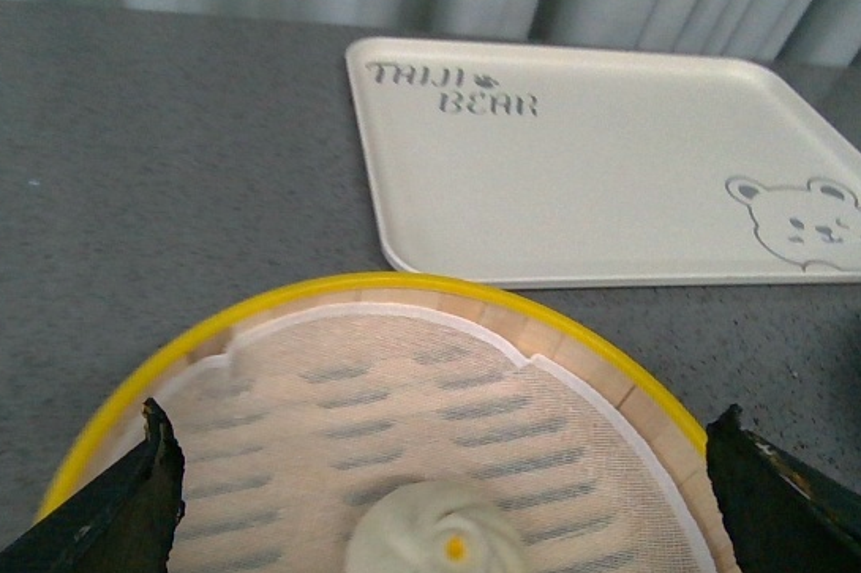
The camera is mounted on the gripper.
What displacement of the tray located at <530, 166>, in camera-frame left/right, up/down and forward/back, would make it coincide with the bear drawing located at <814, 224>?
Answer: 196 millimeters to the right; 42 millimeters down; 8 millimeters back
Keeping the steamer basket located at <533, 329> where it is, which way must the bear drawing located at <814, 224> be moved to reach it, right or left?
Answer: left
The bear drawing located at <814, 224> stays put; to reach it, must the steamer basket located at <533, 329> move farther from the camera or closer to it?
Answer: farther
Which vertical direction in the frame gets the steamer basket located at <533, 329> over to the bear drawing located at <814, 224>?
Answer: up
